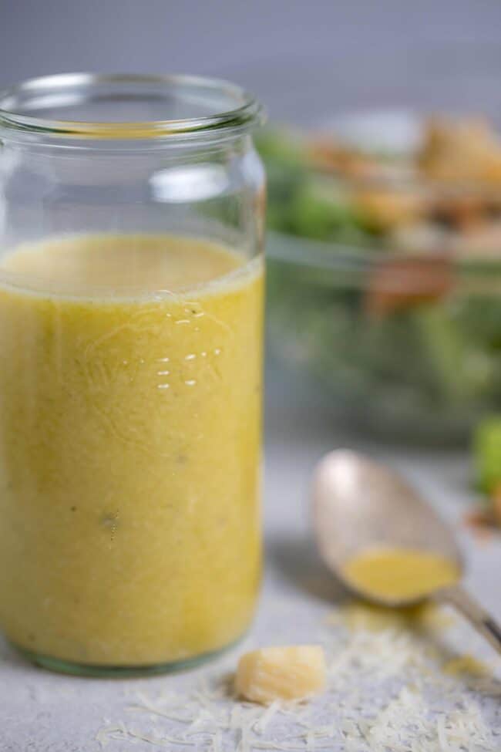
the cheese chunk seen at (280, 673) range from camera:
40.2 cm
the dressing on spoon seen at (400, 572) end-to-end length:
3.0 cm
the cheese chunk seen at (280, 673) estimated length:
2.1 cm
